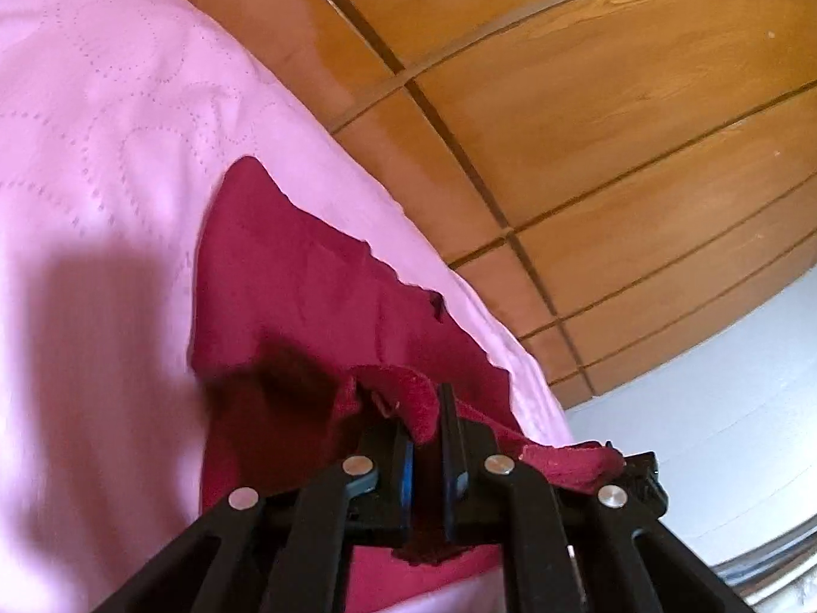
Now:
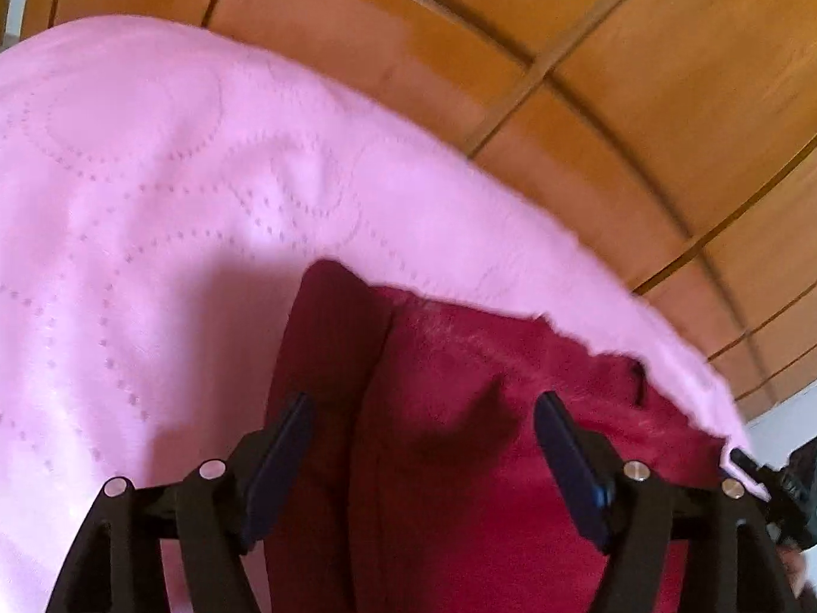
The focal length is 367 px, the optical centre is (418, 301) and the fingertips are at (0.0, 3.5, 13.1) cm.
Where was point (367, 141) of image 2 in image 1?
[268, 102]
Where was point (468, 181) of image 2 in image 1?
[328, 146]
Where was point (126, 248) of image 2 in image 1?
[131, 123]
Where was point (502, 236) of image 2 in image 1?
[345, 187]
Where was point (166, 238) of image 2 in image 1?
[153, 126]
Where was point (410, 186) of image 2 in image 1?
[289, 140]
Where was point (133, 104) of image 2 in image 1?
[132, 32]
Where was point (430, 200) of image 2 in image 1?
[300, 151]
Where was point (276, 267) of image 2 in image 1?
[209, 164]
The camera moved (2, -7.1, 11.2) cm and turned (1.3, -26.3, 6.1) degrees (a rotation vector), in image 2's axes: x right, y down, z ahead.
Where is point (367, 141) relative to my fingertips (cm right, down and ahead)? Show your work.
In image 1: (268, 102)
Lens distortion: too large to triangulate
Depth ≈ 27.1 cm
Right of the camera ≈ -4.1 cm
Down from the camera ≈ -12.7 cm
From the fingertips = (right, down, depth) - fingertips = (-4.1, -12.7, 27.1) - (0.0, 3.5, 13.1) = (-4.1, -16.2, 14.0) cm
Would closing now pinch that exact spot? no
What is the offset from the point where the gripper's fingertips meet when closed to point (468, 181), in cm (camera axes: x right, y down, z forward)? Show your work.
In image 1: (328, 146)
Lens distortion: too large to triangulate
Depth ≈ 34.2 cm
Right of the camera ≈ 4.8 cm
Down from the camera ≈ -11.6 cm
From the fingertips = (right, down, depth) - fingertips = (4.8, -11.6, 34.2) - (0.0, 3.5, 13.1) = (4.8, -15.1, 21.1) cm
Would closing now pinch that exact spot? no
